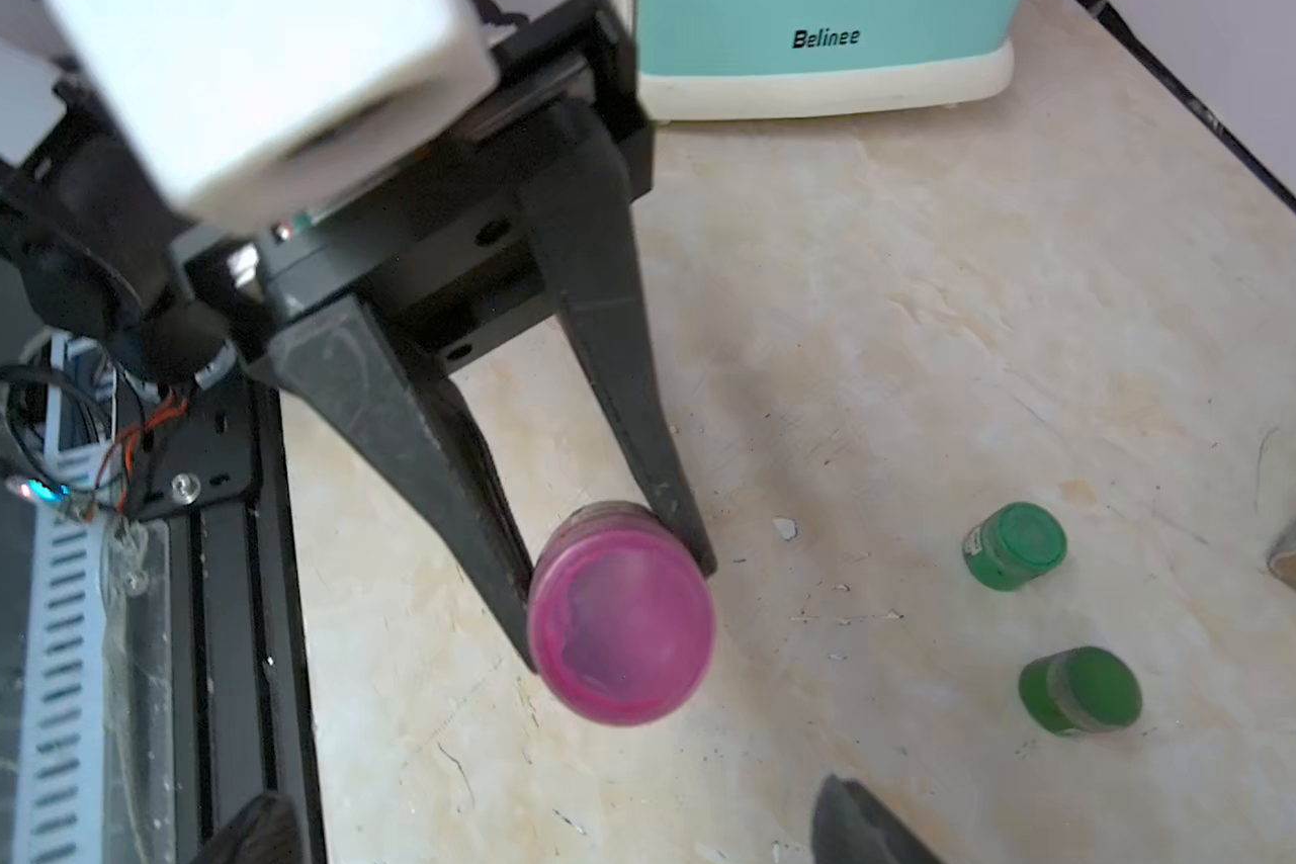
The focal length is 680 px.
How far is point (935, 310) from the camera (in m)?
0.439
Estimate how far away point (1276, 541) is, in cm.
36.7
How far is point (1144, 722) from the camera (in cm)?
32.6
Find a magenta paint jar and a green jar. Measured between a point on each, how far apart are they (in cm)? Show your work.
Magenta paint jar: at (620, 598), depth ≈ 11.8 cm
Green jar: at (1018, 543), depth ≈ 33.2 cm
Gap across the image ≈ 21.7 cm
Depth gap = 33.2 - 11.8 = 21.4 cm
Total distance = √(gap across the image² + depth gap²) = √(21.7² + 21.4²) = 30.5 cm
